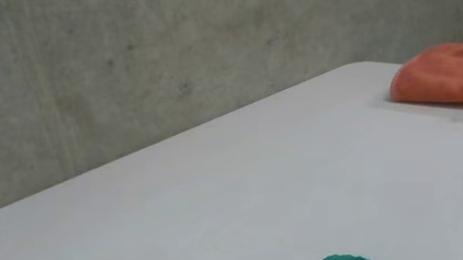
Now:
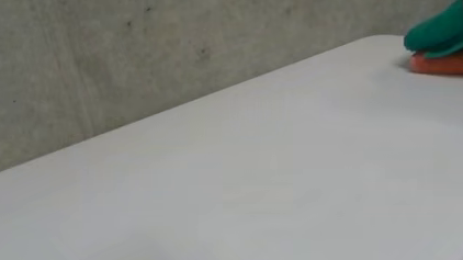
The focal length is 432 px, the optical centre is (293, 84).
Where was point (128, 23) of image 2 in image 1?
[110, 61]
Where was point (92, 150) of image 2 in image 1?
[75, 192]
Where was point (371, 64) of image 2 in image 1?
[352, 93]
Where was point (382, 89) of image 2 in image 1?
[363, 121]
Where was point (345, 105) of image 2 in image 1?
[327, 139]
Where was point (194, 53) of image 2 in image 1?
[177, 88]
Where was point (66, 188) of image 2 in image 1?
[48, 234]
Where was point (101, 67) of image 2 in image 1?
[83, 106]
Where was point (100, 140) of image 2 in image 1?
[82, 181]
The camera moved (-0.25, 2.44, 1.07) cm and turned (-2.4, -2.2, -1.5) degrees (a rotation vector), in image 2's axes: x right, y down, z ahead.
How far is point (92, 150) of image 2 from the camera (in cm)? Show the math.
Same point in image 1: (75, 192)
Lens distortion: small
Without the rotation = (75, 192) rotated by (2.4, 2.2, 1.5) degrees = (95, 166)
Parallax in y = 166 − 150 = 16 px
Pixels from centre = 166 − 84 = 82 px
Depth = (focal length × move down − pixels from centre × move ahead) ÷ parallax = (432 × 2.44 − 82 × 1.07) ÷ 16 = (1054.08 − 87.74) ÷ 16 = 966.34 ÷ 16 = 60.4 cm
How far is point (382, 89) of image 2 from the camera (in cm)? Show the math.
Same point in image 1: (363, 121)
Lens distortion: small
Without the rotation = (363, 121) rotated by (2.4, 2.2, 1.5) degrees = (379, 105)
Parallax in y = 105 − 89 = 16 px
Pixels from centre = 105 − 84 = 21 px
Depth = (focal length × move down − pixels from centre × move ahead) ÷ parallax = (432 × 2.44 − 21 × 1.07) ÷ 16 = (1054.08 − 22.47) ÷ 16 = 1031.61 ÷ 16 = 64.5 cm
